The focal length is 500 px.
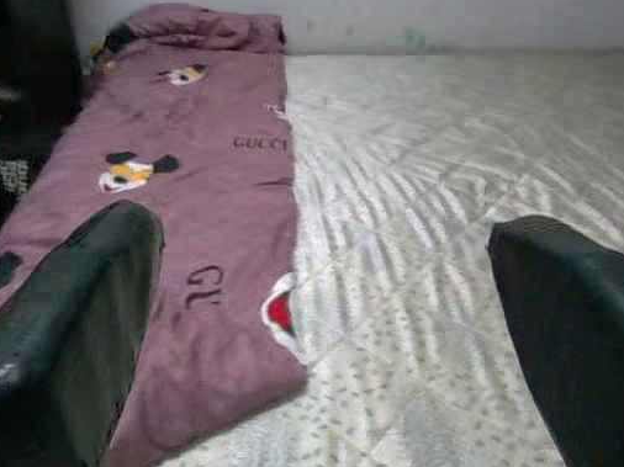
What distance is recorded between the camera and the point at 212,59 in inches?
50.02

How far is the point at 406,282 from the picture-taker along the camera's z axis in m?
0.639

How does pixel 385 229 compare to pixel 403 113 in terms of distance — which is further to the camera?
pixel 403 113

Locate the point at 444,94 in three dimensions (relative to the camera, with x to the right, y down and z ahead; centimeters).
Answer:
(31.9, -33.7, 121.7)

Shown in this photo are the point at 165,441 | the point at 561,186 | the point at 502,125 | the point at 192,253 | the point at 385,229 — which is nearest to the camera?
the point at 165,441

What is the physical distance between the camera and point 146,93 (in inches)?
42.74

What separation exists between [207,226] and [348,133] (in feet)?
1.388

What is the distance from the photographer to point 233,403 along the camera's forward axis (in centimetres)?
45.4

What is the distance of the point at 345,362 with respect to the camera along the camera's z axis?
1.744ft

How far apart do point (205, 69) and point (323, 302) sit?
0.830 meters

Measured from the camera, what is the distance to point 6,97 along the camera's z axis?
1113mm

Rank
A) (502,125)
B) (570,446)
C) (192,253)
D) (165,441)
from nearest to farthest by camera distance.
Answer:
(570,446)
(165,441)
(192,253)
(502,125)

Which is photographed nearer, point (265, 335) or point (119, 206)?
point (119, 206)

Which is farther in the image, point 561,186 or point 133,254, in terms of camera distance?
point 561,186

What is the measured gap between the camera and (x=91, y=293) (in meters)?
0.066

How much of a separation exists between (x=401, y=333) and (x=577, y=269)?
1.665ft

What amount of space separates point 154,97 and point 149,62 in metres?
0.247

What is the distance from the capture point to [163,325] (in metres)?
0.480

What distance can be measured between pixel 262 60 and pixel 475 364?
986mm

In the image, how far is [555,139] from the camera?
1.010 metres

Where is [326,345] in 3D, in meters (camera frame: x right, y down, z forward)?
(0.014, 0.120, 0.550)

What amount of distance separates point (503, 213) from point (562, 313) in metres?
0.743

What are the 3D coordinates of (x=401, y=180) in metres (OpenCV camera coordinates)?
(0.149, -0.090, 0.852)
